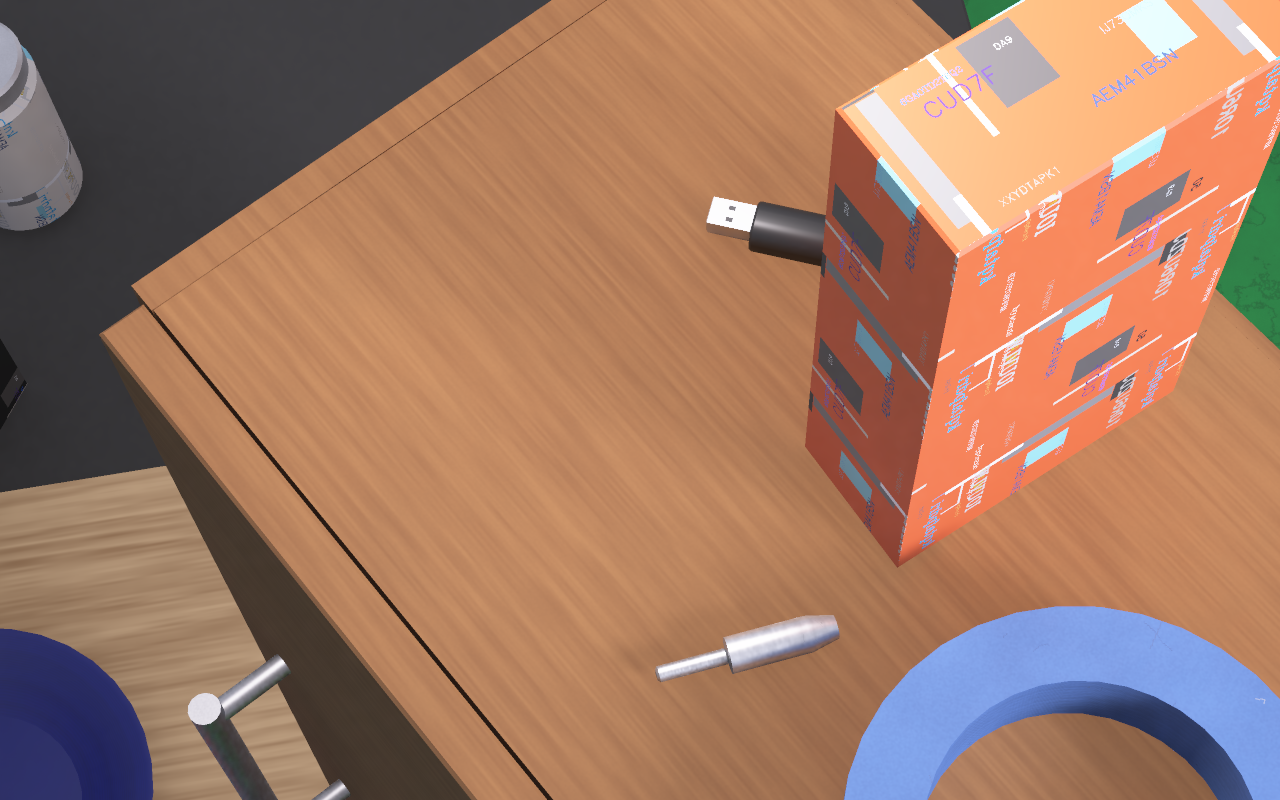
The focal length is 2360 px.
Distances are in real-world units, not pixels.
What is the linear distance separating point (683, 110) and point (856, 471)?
12.7 centimetres

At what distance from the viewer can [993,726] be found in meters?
0.56

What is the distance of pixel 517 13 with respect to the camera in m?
1.31

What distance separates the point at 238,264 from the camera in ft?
2.05

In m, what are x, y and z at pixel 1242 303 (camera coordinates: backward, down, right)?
(-2.069, -0.085, 0.528)

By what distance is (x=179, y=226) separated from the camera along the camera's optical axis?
1.26 meters

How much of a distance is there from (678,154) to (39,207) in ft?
2.25

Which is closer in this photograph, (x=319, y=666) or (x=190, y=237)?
(x=319, y=666)

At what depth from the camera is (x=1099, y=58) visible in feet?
1.50

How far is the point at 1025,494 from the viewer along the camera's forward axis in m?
0.59

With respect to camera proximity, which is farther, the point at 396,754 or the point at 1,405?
the point at 1,405

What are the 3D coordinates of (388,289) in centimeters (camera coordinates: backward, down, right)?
(-62.2, -2.9, -6.6)

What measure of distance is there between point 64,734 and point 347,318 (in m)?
0.58

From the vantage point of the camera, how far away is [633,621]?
58.0 cm

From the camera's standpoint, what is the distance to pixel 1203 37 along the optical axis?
0.46 m

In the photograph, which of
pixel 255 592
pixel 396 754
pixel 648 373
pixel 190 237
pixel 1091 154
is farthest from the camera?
pixel 190 237

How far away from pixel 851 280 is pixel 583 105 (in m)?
0.17

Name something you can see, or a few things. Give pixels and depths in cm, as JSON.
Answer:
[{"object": "plug", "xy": [759, 647], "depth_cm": 56.7}]
